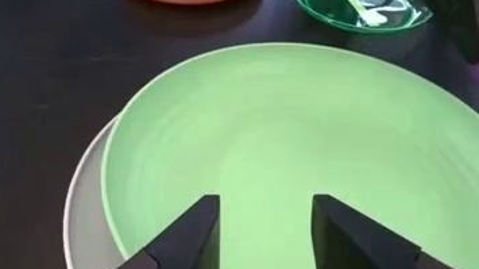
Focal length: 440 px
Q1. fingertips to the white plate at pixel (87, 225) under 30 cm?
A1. yes

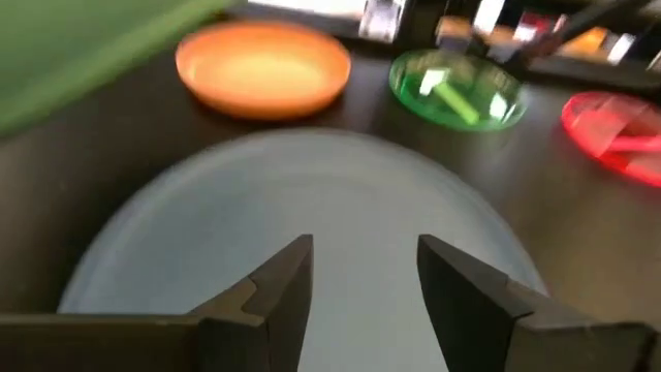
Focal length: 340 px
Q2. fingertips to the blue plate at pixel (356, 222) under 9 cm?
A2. no

